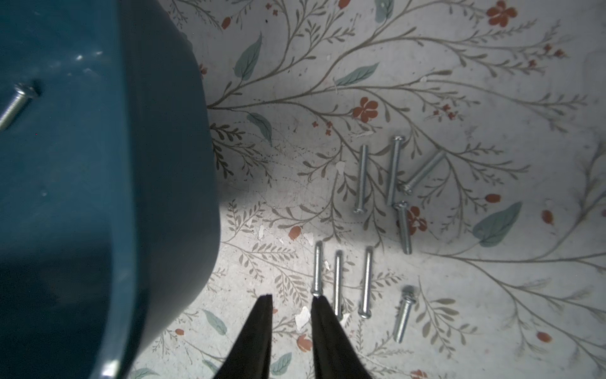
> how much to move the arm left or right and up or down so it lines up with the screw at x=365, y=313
4.8 centimetres right, then 5.2 centimetres down
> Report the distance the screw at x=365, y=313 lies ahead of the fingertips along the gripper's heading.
3.3 centimetres
